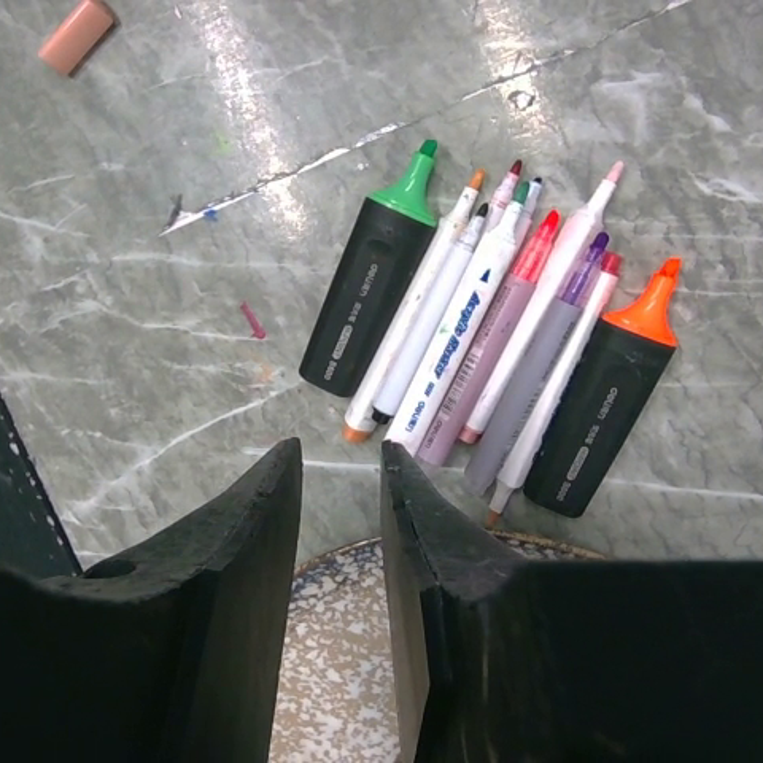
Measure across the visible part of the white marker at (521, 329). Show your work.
Real span ≈ 10.8 cm
Opposite edges: (464, 430), (619, 162)
Apparent span = √((619 − 464)² + (430 − 162)²) = 310 px
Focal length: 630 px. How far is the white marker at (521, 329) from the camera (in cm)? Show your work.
Distance = focal length × real span ÷ apparent span = 630 × 10.8 ÷ 310 = 21.9 cm
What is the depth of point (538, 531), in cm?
24.9
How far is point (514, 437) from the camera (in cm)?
23.1
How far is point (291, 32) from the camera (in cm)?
22.8
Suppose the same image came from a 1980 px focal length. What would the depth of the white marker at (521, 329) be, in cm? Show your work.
Distance = focal length × real span ÷ apparent span = 1980 × 10.8 ÷ 310 = 69.0 cm
